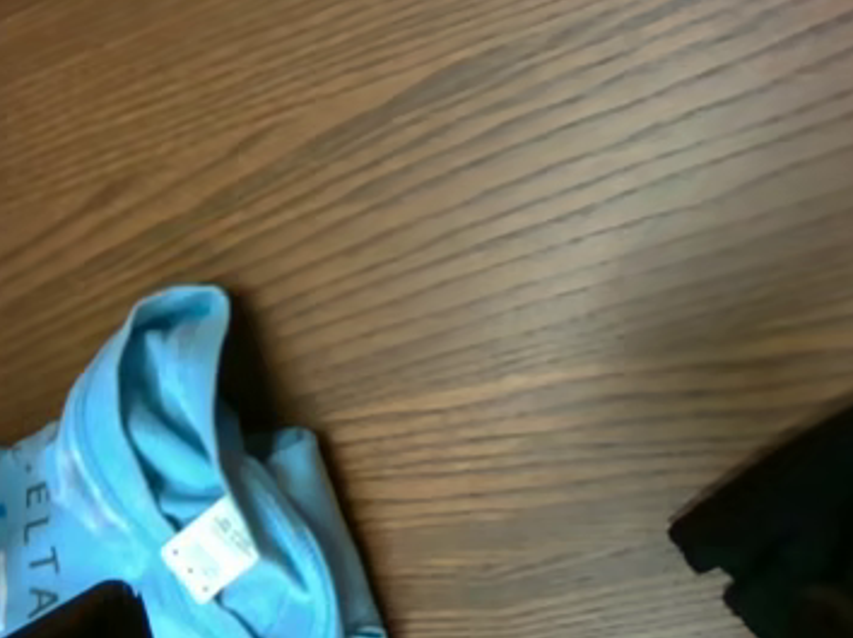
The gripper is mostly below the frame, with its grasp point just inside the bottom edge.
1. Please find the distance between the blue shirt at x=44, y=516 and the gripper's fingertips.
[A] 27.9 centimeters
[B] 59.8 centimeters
A
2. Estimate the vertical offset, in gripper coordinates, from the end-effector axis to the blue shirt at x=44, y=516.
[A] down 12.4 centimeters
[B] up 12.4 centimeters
A
